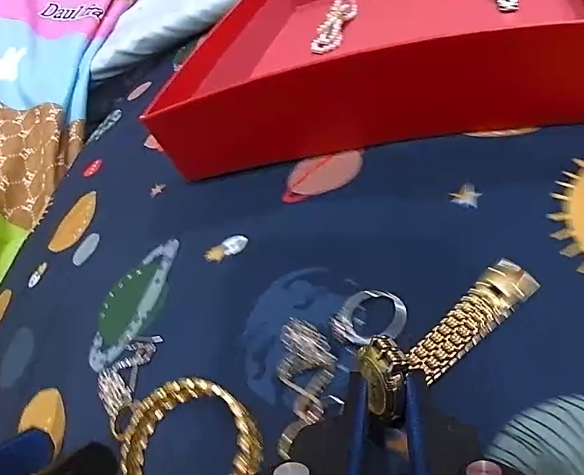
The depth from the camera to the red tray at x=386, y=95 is 17.4 cm.
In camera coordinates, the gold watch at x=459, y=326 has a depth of 13.0 cm.
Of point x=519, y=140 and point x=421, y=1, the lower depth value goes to point x=519, y=140.
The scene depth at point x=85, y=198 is 32.0 cm.
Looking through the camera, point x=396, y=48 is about 15.5 cm away.
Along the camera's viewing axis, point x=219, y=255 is 20.2 cm out.
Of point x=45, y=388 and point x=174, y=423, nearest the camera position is point x=174, y=423.
